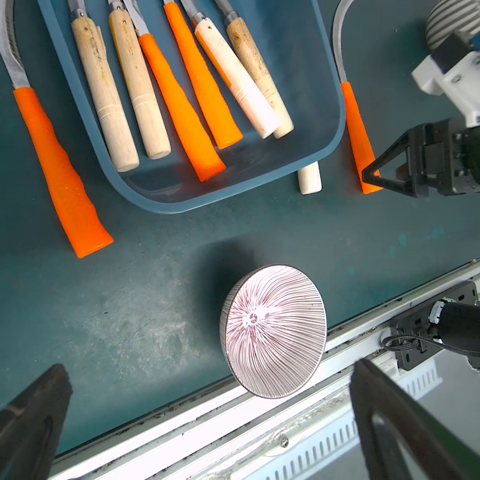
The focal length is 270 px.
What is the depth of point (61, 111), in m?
0.244
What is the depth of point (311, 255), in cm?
33.5
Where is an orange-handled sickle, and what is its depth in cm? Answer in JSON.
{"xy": [218, 115], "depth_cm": 27.5}
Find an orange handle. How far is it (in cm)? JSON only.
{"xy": [87, 234], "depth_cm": 23.0}
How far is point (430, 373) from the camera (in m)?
0.390
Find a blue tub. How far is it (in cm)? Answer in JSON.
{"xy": [162, 187], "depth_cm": 26.7}
